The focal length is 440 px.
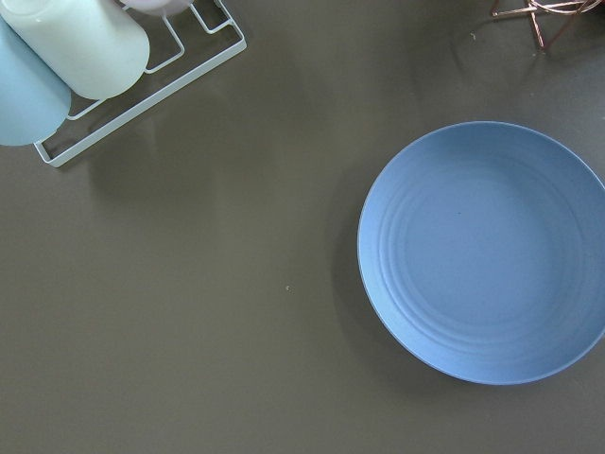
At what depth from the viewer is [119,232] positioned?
0.419 metres

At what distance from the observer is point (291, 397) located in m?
0.388

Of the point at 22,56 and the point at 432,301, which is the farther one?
the point at 432,301

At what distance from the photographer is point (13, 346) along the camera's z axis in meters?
0.406

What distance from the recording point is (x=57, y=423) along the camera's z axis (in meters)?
0.393

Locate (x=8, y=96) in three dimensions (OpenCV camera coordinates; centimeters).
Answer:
(-20.6, -9.3, 30.7)

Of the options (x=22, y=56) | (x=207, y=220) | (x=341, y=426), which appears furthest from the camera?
(x=207, y=220)

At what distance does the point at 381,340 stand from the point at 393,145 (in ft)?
0.601

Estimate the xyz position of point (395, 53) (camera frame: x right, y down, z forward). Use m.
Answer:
(0.092, -0.174, 0.435)

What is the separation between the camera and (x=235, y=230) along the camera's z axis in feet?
1.359

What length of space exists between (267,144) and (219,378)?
0.222 metres

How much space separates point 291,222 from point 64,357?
0.242 meters

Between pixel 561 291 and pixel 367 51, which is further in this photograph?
pixel 367 51

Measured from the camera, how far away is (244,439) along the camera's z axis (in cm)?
38.4

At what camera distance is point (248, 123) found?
0.430 meters

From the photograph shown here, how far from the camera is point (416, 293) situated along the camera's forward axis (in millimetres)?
393

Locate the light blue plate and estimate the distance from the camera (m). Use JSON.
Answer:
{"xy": [487, 251], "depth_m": 0.399}

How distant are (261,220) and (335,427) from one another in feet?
0.638
